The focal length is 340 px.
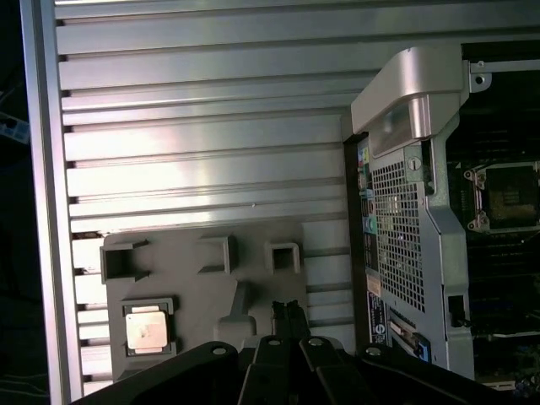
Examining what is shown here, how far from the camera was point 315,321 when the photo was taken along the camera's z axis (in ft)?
1.228

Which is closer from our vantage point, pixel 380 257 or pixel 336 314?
pixel 380 257

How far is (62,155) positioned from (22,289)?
1.087 metres

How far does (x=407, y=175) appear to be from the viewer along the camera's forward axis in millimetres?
221

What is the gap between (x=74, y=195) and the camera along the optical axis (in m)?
0.369

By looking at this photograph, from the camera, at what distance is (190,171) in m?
0.372

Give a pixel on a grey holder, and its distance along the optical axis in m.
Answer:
(195, 295), 0.365 m

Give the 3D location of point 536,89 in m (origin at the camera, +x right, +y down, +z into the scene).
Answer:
(0.220, -0.098, 0.272)

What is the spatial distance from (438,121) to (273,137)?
7.62 inches

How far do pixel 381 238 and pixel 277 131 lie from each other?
0.531 feet

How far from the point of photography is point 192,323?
0.365 meters

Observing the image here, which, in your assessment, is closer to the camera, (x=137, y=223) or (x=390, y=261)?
(x=390, y=261)

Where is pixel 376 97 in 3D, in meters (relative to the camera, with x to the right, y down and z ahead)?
(0.082, -0.085, 0.253)

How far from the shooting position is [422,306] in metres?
0.237

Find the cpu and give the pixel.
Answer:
(148, 327)

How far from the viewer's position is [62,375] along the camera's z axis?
1.208 ft

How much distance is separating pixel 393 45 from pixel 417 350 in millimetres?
319

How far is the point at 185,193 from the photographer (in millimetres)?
372

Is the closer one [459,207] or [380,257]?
[380,257]
